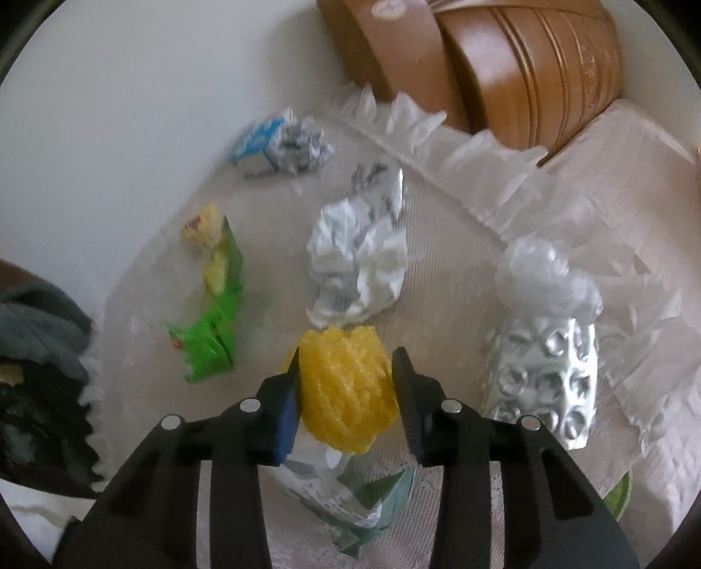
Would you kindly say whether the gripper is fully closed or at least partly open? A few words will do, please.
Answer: Partly open
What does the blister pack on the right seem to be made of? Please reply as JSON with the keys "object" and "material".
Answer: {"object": "blister pack", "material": "foil and plastic"}
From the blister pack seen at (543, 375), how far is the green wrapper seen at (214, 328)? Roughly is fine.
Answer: 0.22 m
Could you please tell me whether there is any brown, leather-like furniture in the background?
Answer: Yes, there is brown, leather-like furniture in the background.
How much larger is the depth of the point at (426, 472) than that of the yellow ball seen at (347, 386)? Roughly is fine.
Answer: 0.03 m
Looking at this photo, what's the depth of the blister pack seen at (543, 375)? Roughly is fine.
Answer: 0.11 m
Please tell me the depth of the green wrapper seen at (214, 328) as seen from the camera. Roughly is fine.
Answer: 0.19 m
